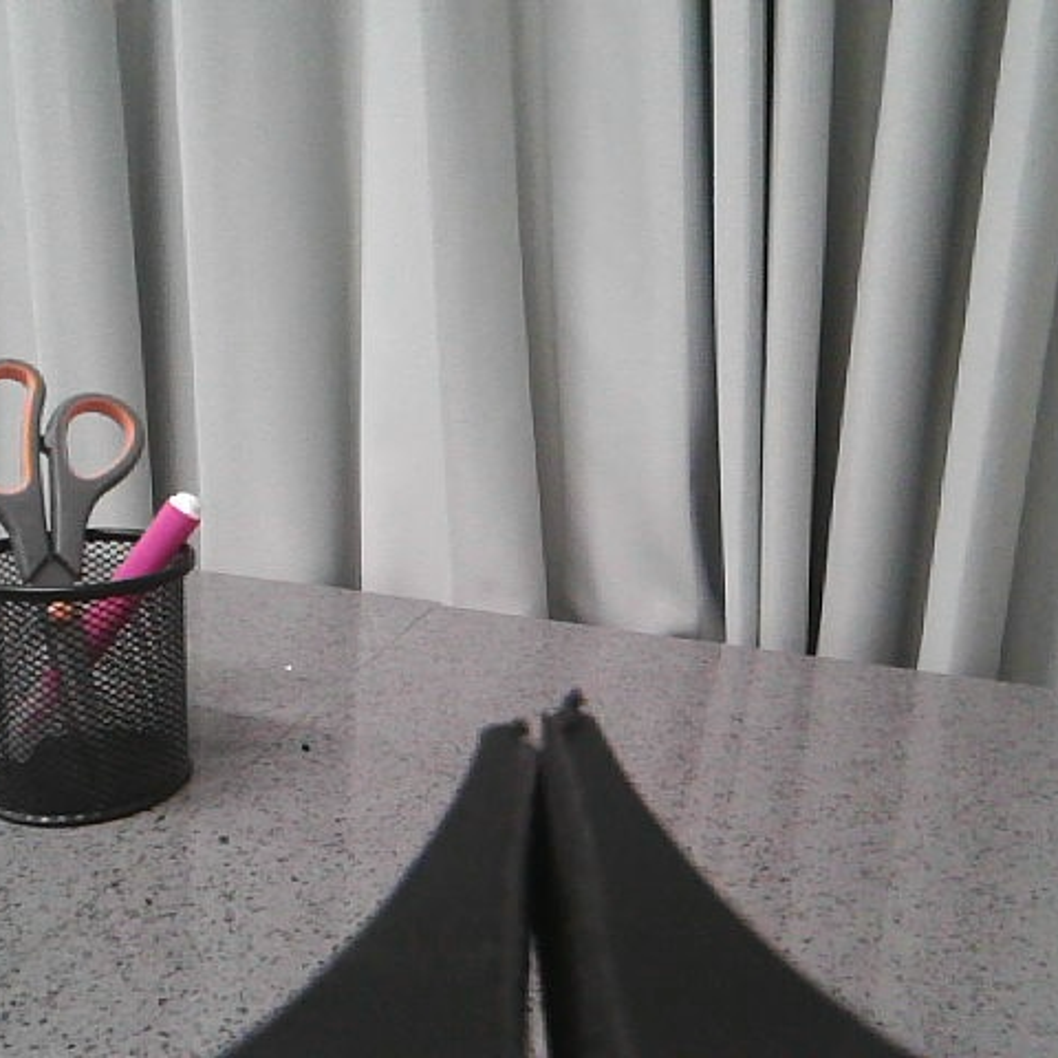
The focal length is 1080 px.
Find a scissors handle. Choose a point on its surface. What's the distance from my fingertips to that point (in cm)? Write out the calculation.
Where the fingertips would meet: pixel (550, 799), depth ≈ 11.7 cm
Scissors handle: pixel (78, 494), depth ≈ 47.9 cm
Ahead = object depth - fingertip depth = 47.9 - 11.7 = 36.2 cm
Right of the fingertips ≈ -20.6 cm
Down from the fingertips ≈ -3.7 cm
Total distance = √(ahead² + right² + down²) = √(36.2² + (-20.6)² + (-3.7)²) = 41.8 cm
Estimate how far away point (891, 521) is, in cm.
65.7
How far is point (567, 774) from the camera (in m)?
0.097
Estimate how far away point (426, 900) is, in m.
0.078
